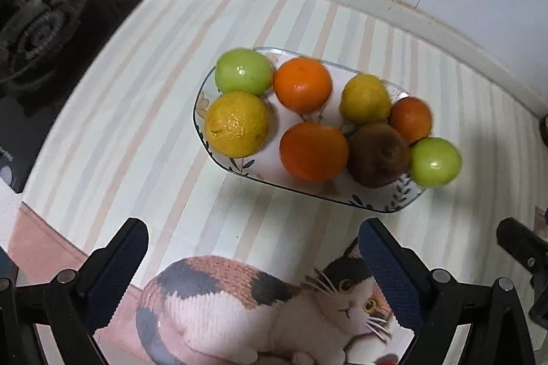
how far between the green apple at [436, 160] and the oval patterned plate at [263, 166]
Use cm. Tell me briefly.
Roughly 17.4 centimetres in a straight line.
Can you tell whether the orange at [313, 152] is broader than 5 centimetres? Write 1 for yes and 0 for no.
1
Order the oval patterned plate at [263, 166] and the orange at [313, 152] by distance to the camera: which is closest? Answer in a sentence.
Pretty sure it's the orange.
